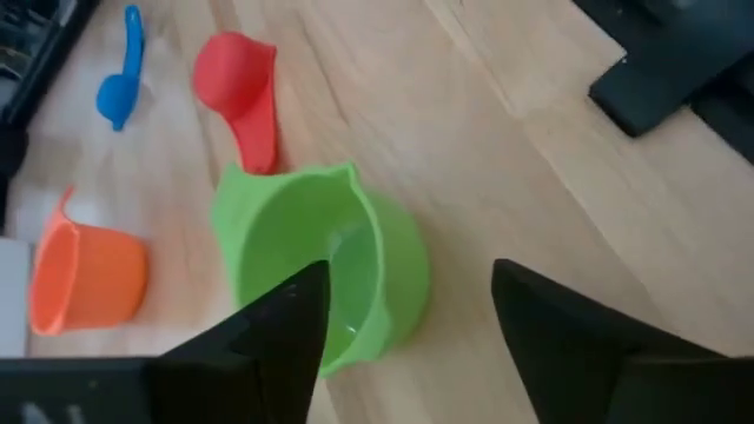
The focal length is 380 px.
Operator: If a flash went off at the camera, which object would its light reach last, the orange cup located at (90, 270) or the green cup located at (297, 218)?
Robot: the orange cup
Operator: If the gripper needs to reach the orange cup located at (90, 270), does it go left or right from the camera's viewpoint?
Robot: left
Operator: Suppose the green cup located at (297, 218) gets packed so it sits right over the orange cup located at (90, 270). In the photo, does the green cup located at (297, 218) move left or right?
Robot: left
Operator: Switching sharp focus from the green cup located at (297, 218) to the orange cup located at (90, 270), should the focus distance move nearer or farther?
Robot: farther
